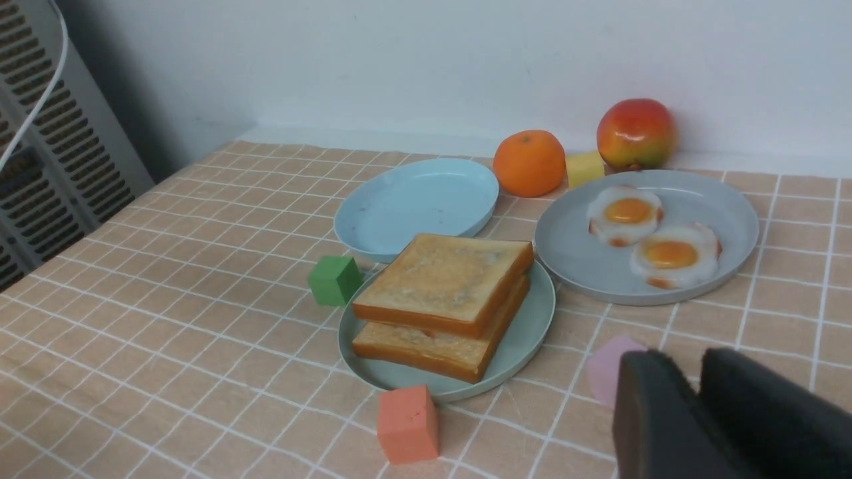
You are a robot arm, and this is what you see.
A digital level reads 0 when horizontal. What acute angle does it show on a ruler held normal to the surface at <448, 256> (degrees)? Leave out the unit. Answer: 87
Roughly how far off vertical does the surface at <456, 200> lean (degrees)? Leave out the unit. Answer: 88
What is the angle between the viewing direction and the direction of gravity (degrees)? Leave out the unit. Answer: 56
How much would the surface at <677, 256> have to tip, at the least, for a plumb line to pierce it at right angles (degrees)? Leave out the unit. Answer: 9
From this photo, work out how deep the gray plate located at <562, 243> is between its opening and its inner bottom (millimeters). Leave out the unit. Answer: 16
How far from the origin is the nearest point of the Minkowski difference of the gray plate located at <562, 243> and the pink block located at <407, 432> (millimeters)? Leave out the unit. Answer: 156
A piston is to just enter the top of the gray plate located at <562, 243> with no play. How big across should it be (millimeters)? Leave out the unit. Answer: 176
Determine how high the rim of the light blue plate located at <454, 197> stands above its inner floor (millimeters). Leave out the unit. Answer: 16
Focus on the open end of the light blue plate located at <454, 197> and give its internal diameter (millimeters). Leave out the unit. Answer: 171
